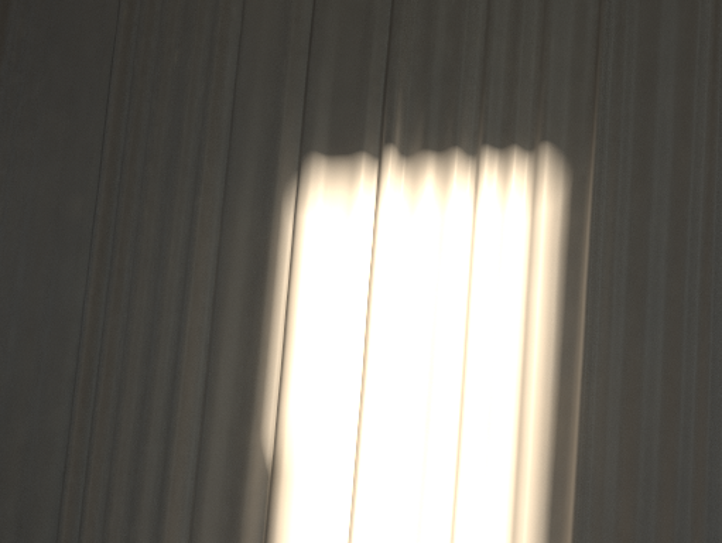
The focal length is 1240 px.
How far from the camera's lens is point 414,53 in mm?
8685

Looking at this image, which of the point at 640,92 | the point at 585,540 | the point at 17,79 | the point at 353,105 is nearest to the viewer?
the point at 585,540

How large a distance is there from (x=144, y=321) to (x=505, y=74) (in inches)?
116

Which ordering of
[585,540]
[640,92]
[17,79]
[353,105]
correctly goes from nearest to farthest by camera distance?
[585,540], [640,92], [353,105], [17,79]

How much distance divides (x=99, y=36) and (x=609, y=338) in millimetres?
4454

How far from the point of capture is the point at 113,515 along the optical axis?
8.36 metres

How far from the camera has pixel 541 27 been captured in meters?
8.44

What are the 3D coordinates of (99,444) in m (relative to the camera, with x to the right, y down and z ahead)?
(-1.83, 1.20, 8.54)

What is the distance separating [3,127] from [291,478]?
3643 mm

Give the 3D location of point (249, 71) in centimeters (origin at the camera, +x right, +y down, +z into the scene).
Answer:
(-79, -138, 897)

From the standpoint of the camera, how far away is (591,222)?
7.86 m

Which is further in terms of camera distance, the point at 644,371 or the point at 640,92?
the point at 640,92

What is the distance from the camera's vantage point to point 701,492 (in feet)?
23.7

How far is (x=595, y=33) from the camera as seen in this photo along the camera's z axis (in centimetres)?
831

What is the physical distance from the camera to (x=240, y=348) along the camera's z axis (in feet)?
27.7

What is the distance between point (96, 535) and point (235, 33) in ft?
12.2

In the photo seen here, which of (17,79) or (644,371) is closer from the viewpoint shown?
(644,371)

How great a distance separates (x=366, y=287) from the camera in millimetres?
8327

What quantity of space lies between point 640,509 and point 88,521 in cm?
371

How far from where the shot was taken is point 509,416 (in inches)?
306

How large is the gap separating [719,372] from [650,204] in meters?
1.13

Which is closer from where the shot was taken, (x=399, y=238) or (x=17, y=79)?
(x=399, y=238)

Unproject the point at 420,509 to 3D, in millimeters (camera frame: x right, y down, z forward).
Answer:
(378, 1495, 7735)
